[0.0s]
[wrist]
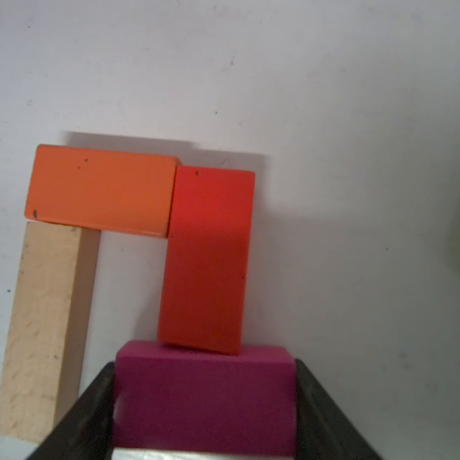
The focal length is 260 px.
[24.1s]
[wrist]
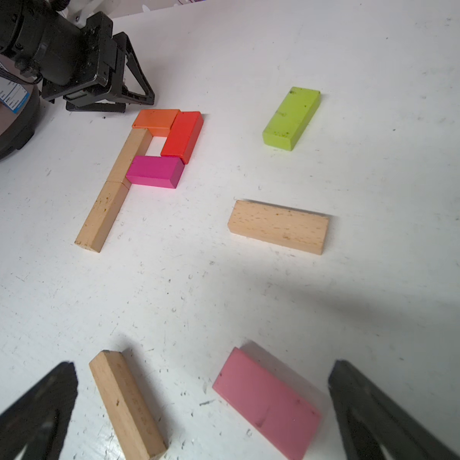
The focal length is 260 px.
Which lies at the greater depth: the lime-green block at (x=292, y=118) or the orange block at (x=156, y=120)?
The orange block
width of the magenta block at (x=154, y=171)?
Approximately 3.1 cm
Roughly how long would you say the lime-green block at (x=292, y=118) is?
Approximately 6.4 cm
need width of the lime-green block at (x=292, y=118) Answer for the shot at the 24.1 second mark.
Approximately 3.2 cm
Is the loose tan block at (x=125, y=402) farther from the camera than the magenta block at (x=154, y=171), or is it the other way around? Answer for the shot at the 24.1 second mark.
The magenta block
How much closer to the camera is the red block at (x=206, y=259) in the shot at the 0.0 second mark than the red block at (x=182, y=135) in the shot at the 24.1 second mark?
19.4 cm
